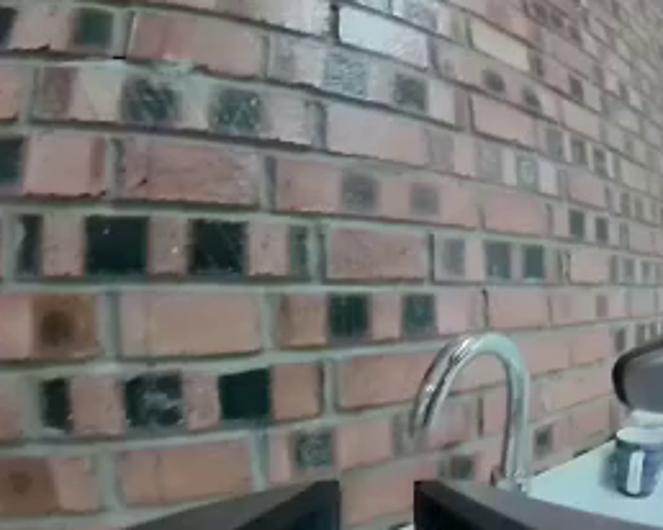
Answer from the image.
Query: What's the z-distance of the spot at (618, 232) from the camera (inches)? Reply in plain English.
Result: The spot at (618, 232) lies at roughly 21.9 inches from the camera.
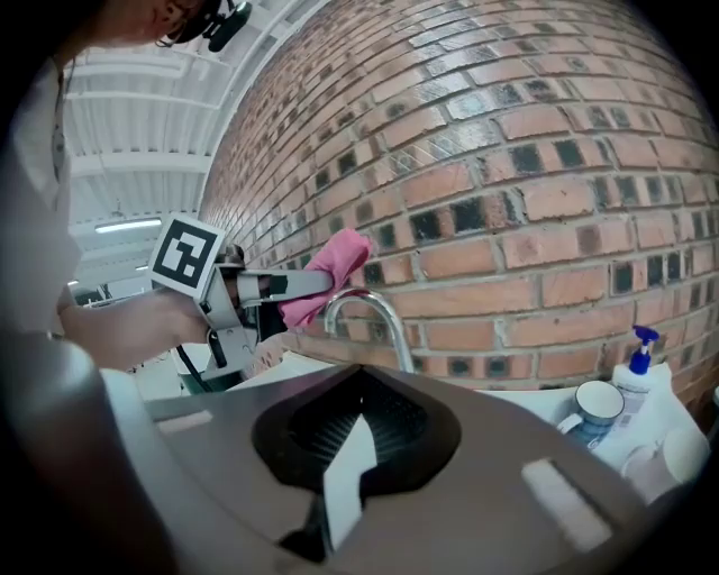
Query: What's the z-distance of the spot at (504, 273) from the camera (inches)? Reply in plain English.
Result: The spot at (504, 273) lies at roughly 7.8 inches from the camera.
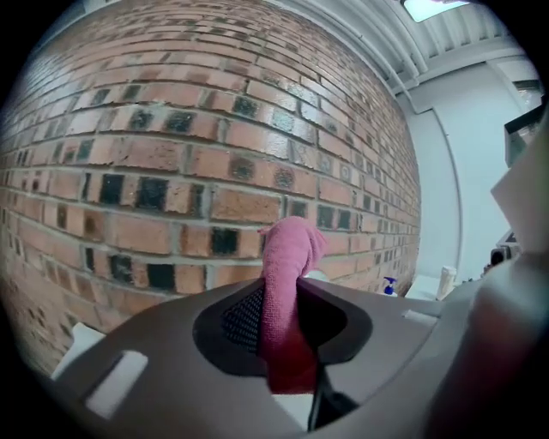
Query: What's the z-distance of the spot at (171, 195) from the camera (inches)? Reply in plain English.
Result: The spot at (171, 195) lies at roughly 6.1 inches from the camera.
